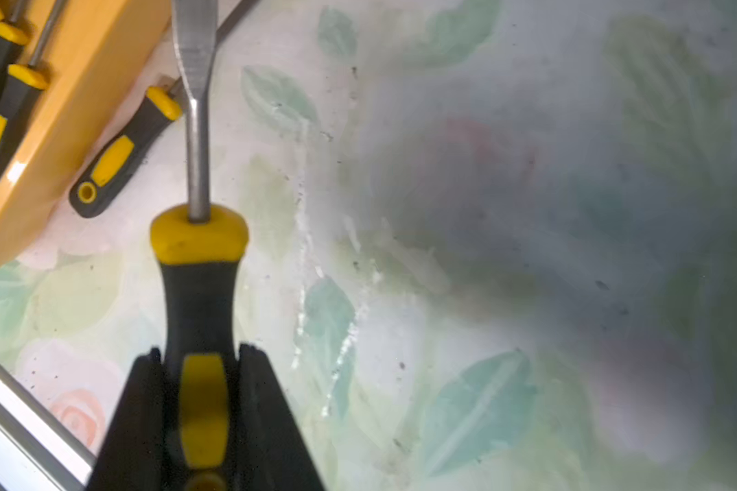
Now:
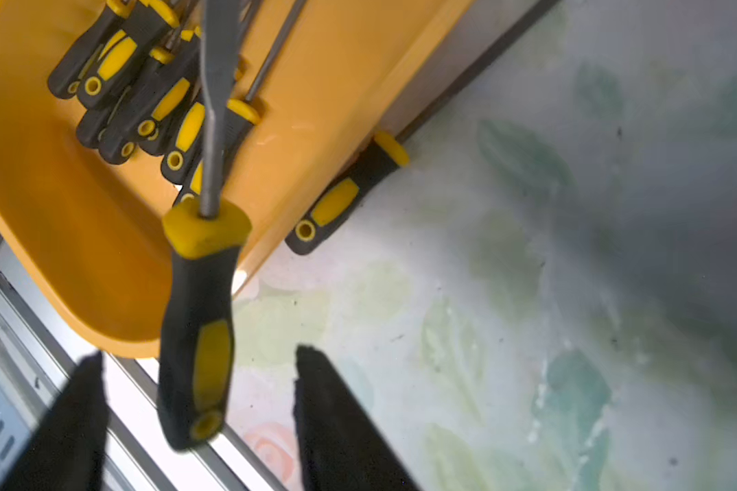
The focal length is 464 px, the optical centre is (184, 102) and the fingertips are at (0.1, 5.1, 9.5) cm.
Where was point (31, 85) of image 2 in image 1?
out of view
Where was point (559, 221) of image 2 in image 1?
[310, 158]
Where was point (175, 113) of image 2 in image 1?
out of view
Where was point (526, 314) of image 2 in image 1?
[286, 249]
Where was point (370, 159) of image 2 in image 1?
[144, 115]
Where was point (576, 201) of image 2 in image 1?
[322, 137]
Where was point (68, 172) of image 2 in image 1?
out of view
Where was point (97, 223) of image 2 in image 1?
out of view
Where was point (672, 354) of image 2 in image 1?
[399, 269]
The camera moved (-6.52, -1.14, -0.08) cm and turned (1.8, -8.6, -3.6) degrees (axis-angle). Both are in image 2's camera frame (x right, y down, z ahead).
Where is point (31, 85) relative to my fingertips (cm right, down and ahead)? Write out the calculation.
Match in image 1: out of view, so can't triangulate
Depth ≈ 24.7 cm
Right of the camera = (x - centre x) * depth / focal length = (31 - 184) * 24.7 / 464 = -8.1 cm
Down from the camera = (y - centre y) * depth / focal length = (85 - 102) * 24.7 / 464 = -0.9 cm
Offset = (right, down, depth) - fingertips = (-8.1, -0.9, 24.7) - (0.1, 5.1, 9.5) = (-8.2, -6.0, 15.2) cm
If I closed now, would that point be between the fingertips? no
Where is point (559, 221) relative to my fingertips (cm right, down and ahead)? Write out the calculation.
Match in image 1: (310, 158)
Lens distortion: small
With the camera's turn undone = (310, 158) rotated by (-1.8, 8.6, 3.6) degrees = (385, 187)
Parallax in x = 385 - 559 = -174 px
Pixels from centre = 385 - 184 = 201 px
Depth = (focal length * move right - pixels from centre * move ahead) / parallax = (464 * (-6.52) - 201 * (-0.08)) / (-174) = (-3025.28 - (-16.08)) / (-174) = -3009.2 / (-174) = 17.3 cm
Right of the camera ≈ 14.0 cm
Down from the camera ≈ 4.1 cm
Offset = (right, down, depth) - fingertips = (14.0, 4.1, 17.3) - (0.1, 5.1, 9.5) = (13.9, -1.0, 7.8) cm
If I closed now, would that point be between the fingertips? no
